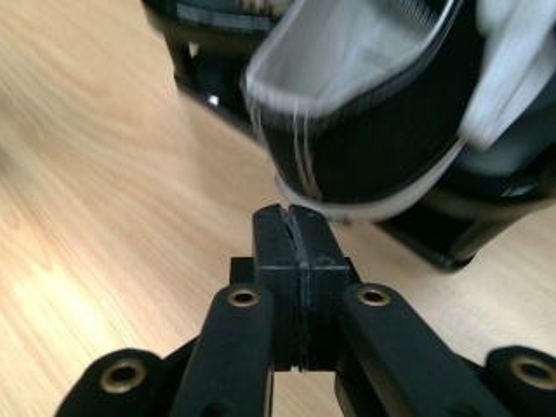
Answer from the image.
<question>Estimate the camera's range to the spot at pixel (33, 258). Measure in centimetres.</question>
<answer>Roughly 26.9 centimetres from the viewpoint.</answer>
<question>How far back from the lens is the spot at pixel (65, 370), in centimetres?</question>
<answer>I'd say 23.6 centimetres.</answer>
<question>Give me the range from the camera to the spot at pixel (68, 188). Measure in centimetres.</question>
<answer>About 29.2 centimetres from the camera.</answer>
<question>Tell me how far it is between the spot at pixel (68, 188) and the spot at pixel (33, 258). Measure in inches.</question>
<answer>Close to 2.3 inches.</answer>
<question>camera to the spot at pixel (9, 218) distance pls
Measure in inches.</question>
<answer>About 11.2 inches from the camera.</answer>
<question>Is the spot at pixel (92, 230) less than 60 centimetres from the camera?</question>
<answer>yes</answer>
